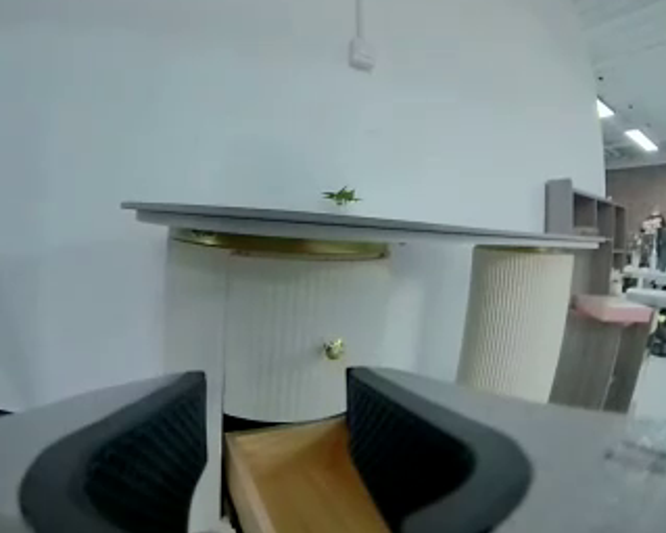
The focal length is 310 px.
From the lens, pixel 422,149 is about 106.9 centimetres away.
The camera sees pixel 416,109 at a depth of 103.9 centimetres.
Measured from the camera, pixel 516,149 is 131.0 centimetres away.
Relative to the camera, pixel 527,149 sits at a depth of 134.9 centimetres.
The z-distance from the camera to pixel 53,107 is 55.4 centimetres.
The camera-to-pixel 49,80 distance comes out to 53.1 centimetres.
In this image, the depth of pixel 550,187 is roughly 140.9 centimetres.
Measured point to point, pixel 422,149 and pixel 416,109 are 14.5 centimetres apart.
